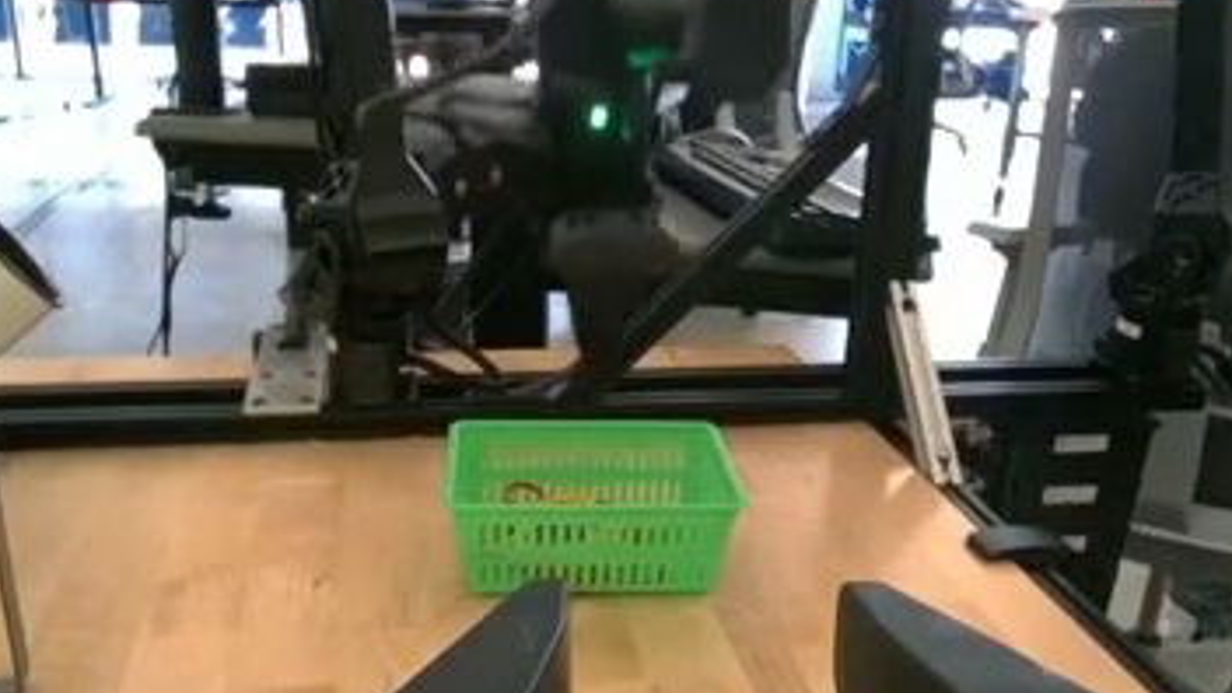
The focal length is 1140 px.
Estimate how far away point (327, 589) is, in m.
0.586
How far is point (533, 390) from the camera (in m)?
0.801
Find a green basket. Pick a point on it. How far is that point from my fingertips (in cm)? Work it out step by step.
Where the fingertips would meet: at (708, 620), depth ≈ 11.0 cm
Green basket: at (582, 512), depth ≈ 57.0 cm
Forward = object depth - fingertip depth = 57.0 - 11.0 = 46.0 cm
Right of the fingertips ≈ -2.0 cm
Down from the fingertips ≈ 2.6 cm
Distance = √(forward² + right² + down²) = √(46.0² + (-2.0)² + 2.6²) = 46.1 cm
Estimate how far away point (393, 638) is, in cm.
54.7
